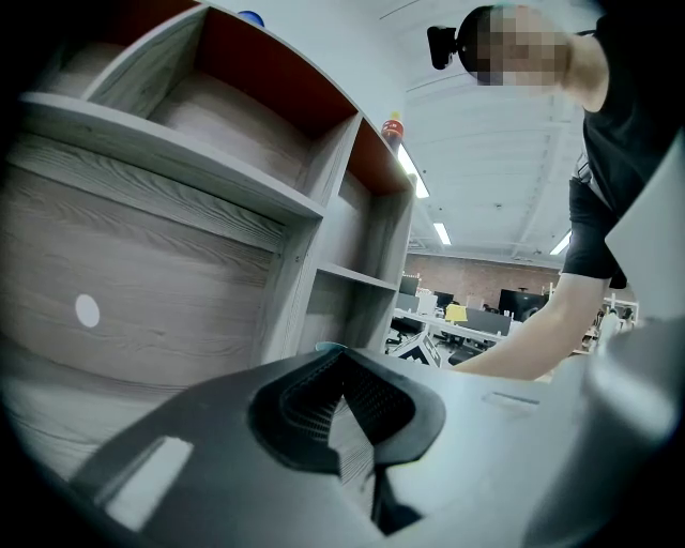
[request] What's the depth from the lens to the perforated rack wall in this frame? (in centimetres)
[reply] No perforated rack wall visible
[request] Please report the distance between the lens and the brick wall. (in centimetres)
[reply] 365.7 centimetres
